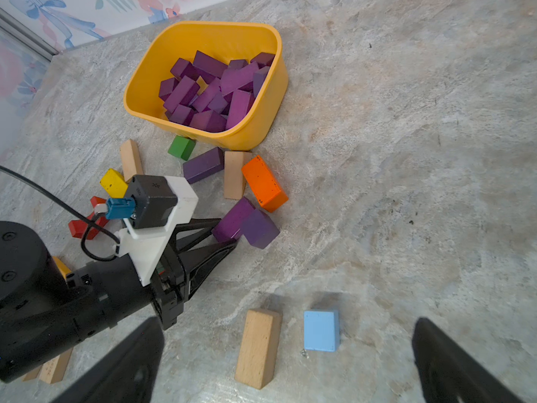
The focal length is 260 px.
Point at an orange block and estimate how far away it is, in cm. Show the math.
Pixel: (270, 196)
Edges: (248, 162), (278, 207)
Apparent size = √((278 − 248)² + (207 − 162)²) = 54 px
Physical size ≈ 6.9 cm
Depth = focal length × physical size / apparent size = 260 × 6.9 / 54 = 33.2 cm
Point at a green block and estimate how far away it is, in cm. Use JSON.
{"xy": [181, 146], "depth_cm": 41.1}
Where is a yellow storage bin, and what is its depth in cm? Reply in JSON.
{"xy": [227, 40], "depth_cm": 40.6}
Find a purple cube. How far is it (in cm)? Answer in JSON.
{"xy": [227, 230], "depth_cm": 33.5}
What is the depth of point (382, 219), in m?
0.299
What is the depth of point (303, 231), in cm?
32.3
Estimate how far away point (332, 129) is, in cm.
35.6
